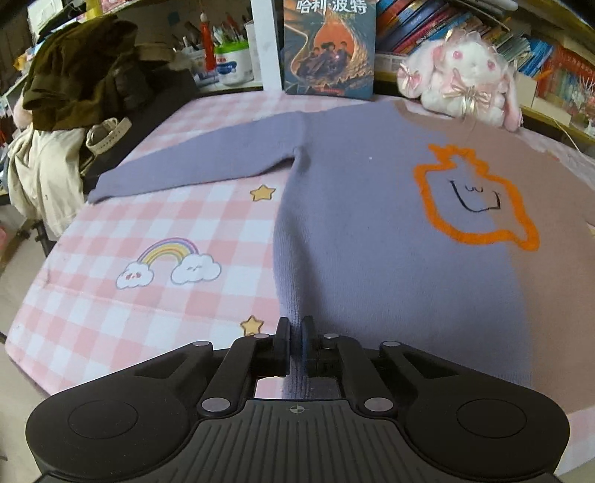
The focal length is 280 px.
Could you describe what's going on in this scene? A black gripper is at the near edge of a table with a pink and white checked cover, where a two-tone long-sleeved garment is laid out. Behind it are a book standing upright, a plush toy and shelves full of books, with some clothes piled off to the left.
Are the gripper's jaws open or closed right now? Closed, or nearly so
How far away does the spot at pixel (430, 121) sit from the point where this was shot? 352 millimeters.
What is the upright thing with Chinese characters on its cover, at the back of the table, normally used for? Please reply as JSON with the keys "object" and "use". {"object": "book", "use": "reading"}
